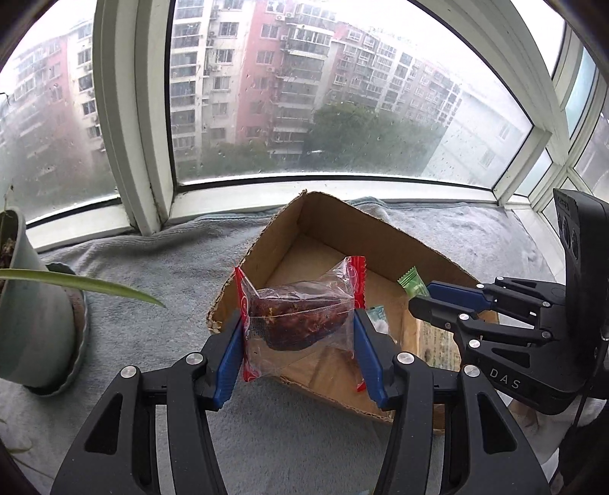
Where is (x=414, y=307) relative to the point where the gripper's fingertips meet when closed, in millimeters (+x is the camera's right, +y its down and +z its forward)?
(86, 6, 28)

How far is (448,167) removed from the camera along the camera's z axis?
1.300 feet

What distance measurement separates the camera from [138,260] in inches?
8.15

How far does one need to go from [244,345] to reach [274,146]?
233mm

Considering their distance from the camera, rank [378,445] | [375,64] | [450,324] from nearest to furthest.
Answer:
1. [450,324]
2. [378,445]
3. [375,64]

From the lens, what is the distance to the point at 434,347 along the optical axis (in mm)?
173

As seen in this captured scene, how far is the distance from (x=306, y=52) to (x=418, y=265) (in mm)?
256

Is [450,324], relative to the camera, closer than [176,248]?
Yes

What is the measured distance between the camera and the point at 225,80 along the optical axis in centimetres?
17.3

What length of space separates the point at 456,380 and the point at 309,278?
0.183 m

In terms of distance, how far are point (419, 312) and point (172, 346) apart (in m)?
0.202

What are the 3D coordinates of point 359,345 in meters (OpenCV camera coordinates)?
(0.026, 0.040, 0.095)

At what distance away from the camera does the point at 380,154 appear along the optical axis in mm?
320

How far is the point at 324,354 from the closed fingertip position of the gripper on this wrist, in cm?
8.4

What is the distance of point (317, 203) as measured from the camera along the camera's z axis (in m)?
0.237

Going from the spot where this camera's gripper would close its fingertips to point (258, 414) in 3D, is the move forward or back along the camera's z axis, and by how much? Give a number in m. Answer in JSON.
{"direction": "forward", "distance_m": 0.022}

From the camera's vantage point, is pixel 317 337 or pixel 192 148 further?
pixel 192 148

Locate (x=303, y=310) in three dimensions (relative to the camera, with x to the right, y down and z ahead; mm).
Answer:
(1, 25, 102)

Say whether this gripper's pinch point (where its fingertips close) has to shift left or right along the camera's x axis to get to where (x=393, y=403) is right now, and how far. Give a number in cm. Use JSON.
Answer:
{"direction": "right", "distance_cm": 3.0}

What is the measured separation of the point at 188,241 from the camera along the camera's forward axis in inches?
9.23

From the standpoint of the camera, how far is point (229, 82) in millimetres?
176

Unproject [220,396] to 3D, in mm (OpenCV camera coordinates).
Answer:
(-26, 46, 62)

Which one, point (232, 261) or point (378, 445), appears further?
point (232, 261)

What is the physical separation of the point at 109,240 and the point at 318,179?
28.0 cm

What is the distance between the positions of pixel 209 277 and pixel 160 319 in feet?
0.211

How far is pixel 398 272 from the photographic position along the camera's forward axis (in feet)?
0.820

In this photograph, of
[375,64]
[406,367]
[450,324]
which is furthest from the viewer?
[375,64]
